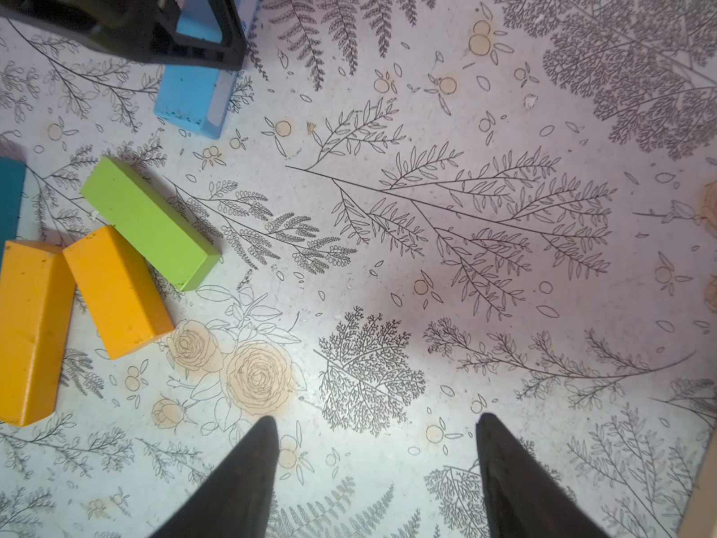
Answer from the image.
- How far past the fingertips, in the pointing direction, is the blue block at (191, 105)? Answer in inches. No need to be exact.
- About 4 inches.
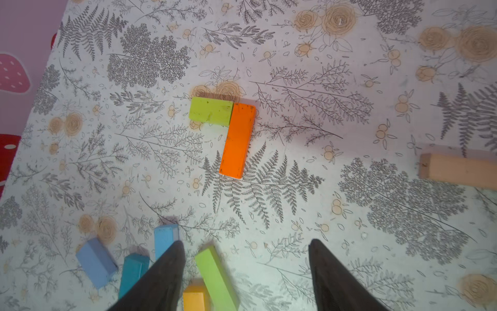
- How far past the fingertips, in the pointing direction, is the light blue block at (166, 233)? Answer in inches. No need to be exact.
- About 4 inches.
